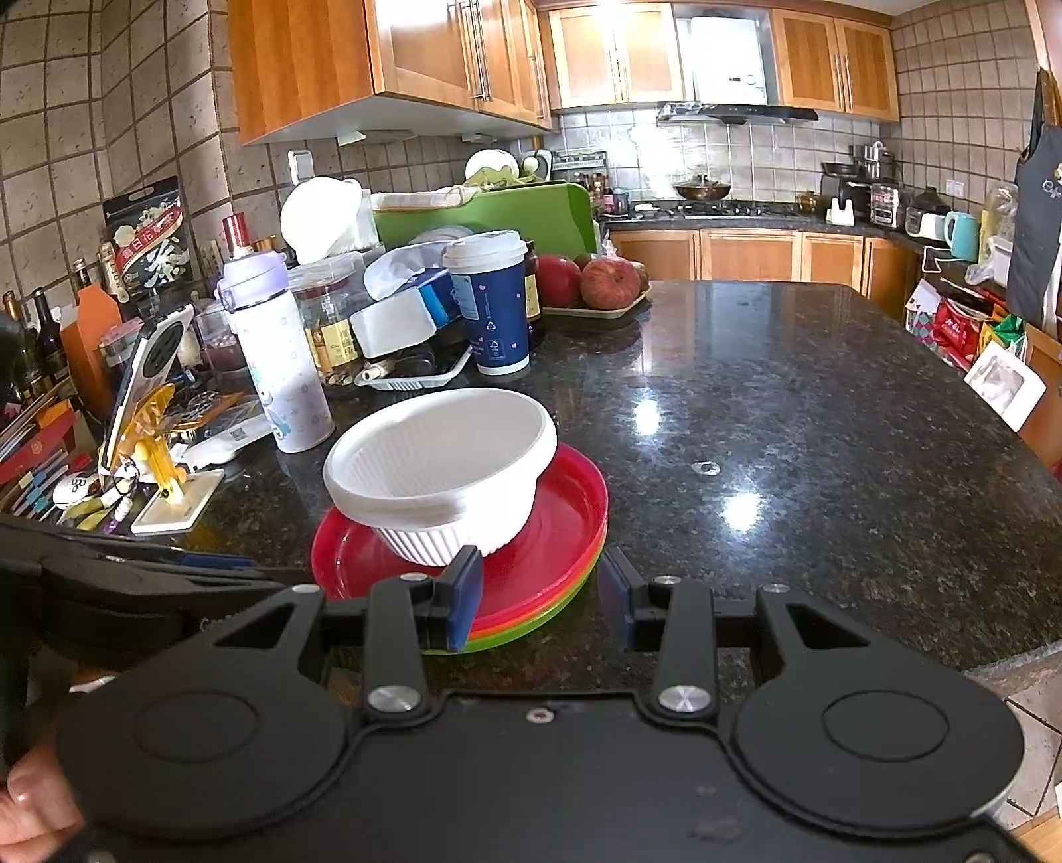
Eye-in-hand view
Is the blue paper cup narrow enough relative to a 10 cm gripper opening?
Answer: Yes.
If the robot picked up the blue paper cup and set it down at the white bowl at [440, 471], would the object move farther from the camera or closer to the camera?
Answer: Closer.
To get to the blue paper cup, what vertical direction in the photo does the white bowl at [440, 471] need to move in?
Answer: Up.
